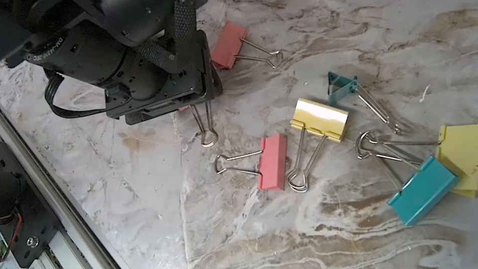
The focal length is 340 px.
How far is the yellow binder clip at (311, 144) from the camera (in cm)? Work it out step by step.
True size ≈ 8.1 cm
Endpoints: (299, 191), (323, 105)
Size in the image = √((323 - 299)² + (191 - 105)²) = 89 px
Depth = focal length × true size / size in the image = 340 × 8.1 / 89 = 30.9 cm
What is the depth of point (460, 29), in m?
0.312
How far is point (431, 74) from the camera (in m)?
0.310
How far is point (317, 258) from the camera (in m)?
0.301
